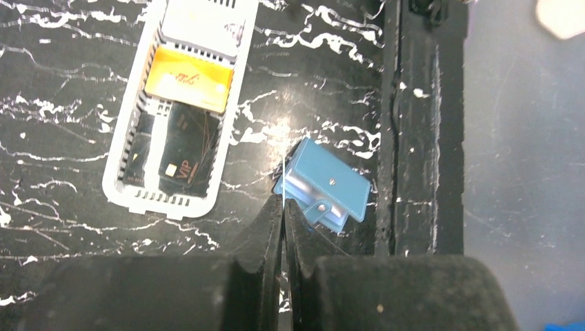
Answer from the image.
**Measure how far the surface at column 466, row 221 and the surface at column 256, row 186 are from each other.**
I get 32.9 cm.

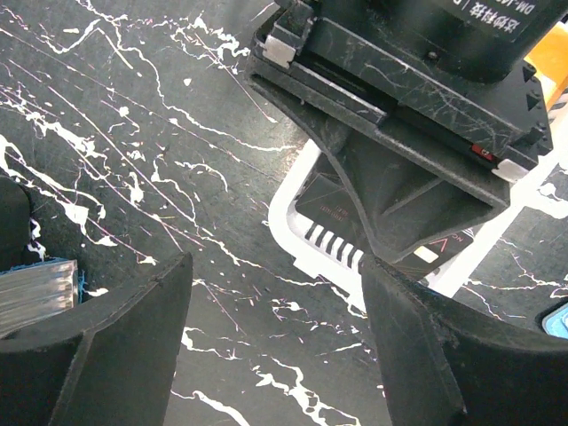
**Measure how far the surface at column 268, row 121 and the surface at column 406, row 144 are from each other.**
I get 13.5 cm.

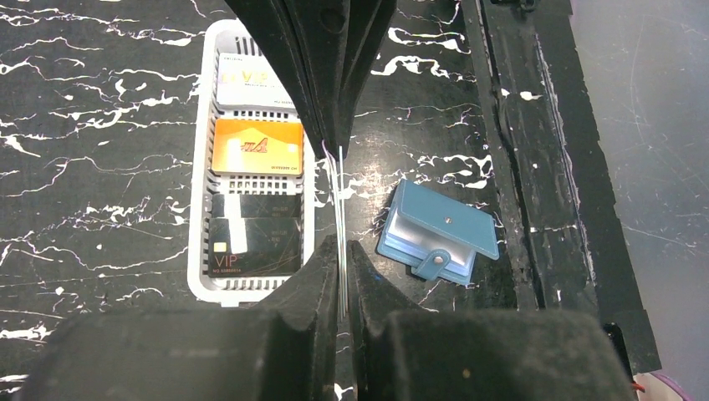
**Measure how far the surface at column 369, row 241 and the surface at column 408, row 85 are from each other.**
I get 18.9 cm.

